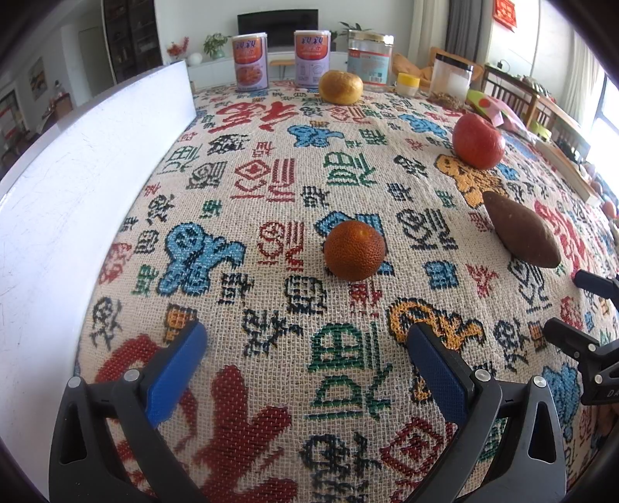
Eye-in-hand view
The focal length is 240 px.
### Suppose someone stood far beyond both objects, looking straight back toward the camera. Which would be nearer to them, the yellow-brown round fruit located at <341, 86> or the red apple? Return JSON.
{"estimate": "the yellow-brown round fruit"}

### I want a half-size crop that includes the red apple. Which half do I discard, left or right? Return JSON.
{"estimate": "left"}

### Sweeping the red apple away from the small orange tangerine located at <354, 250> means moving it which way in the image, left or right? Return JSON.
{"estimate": "right"}

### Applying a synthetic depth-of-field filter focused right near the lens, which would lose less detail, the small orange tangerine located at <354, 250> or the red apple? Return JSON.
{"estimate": "the small orange tangerine"}

